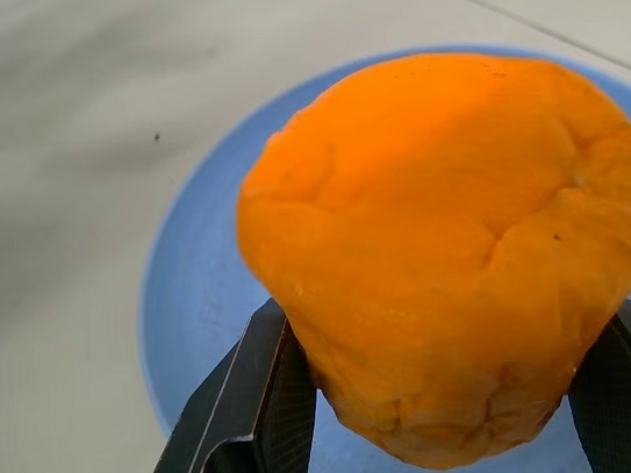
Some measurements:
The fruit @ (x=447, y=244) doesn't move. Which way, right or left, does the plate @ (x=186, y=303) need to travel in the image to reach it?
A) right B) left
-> A
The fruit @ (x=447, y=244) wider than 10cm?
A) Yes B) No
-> B
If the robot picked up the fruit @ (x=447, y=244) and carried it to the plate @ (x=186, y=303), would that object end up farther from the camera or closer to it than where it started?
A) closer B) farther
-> B
